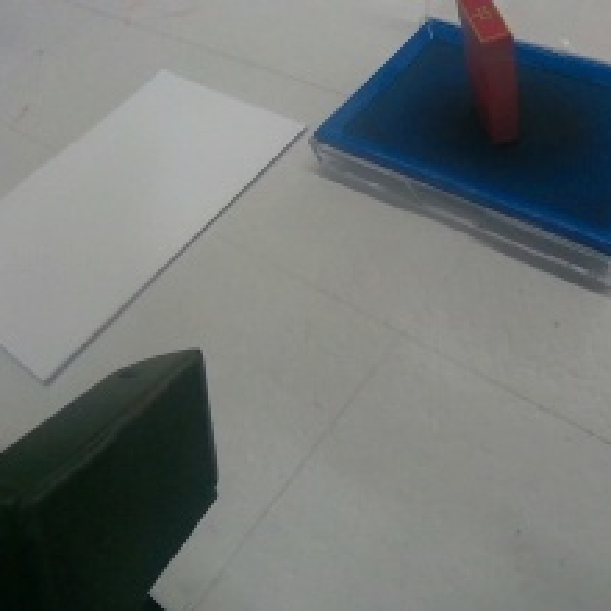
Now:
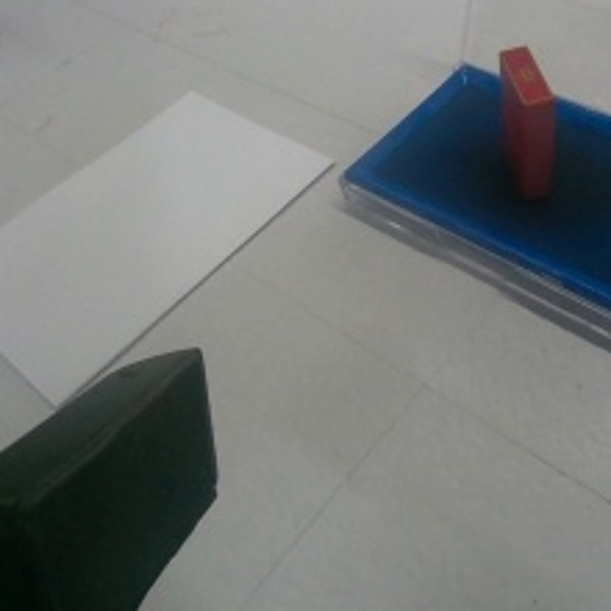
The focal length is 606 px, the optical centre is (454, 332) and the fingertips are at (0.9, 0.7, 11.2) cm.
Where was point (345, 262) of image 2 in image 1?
[321, 222]
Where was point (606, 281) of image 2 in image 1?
[579, 218]
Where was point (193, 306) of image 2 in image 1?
[173, 276]
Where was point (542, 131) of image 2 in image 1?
[504, 71]
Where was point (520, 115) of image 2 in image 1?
[480, 55]
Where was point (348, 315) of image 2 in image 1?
[325, 272]
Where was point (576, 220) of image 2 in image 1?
[546, 161]
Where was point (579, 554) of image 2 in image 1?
[560, 484]
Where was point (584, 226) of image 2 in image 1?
[555, 166]
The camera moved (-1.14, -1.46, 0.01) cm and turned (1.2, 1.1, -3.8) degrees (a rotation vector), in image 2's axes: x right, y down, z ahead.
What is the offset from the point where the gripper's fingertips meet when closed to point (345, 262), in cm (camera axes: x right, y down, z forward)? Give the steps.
In image 1: (321, 222)
Lens distortion: small
Without the rotation = (321, 222) rotated by (-1.2, -1.1, 3.8) degrees = (316, 226)
Parallax in y = 226 - 262 = -36 px
Pixels from centre = 226 - 332 = -106 px
Depth = (focal length * move down - pixels from centre * move ahead) / parallax = (606 * (-1.46) - (-106) * 0.01) / (-36) = (-884.76 - (-1.06)) / (-36) = -883.7 / (-36) = 24.5 cm
Right of the camera = (x - centre x) * depth / focal length = (345 - 454) * 24.5 / 606 = -4.4 cm
Down from the camera = (y - centre y) * depth / focal length = (262 - 332) * 24.5 / 606 = -2.8 cm
Offset = (right, down, depth) - fingertips = (-4.4, -2.8, 24.5) - (0.9, 0.7, 11.2) = (-5.3, -3.5, 13.3) cm
Between the fingers? no
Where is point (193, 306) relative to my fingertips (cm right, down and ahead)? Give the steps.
In image 1: (173, 276)
Lens distortion: small
Without the rotation = (173, 276) rotated by (-1.2, -1.1, 3.8) degrees = (163, 269)
Parallax in y = 269 - 306 = -37 px
Pixels from centre = 269 - 332 = -63 px
Depth = (focal length * move down - pixels from centre * move ahead) / parallax = (606 * (-1.46) - (-63) * 0.01) / (-37) = (-884.76 - (-0.63)) / (-37) = -884.13 / (-37) = 23.9 cm
Right of the camera = (x - centre x) * depth / focal length = (193 - 454) * 23.9 / 606 = -10.3 cm
Down from the camera = (y - centre y) * depth / focal length = (306 - 332) * 23.9 / 606 = -1.0 cm
Offset = (right, down, depth) - fingertips = (-10.3, -1.0, 23.9) - (0.9, 0.7, 11.2) = (-11.2, -1.7, 12.7) cm
Between the fingers? no
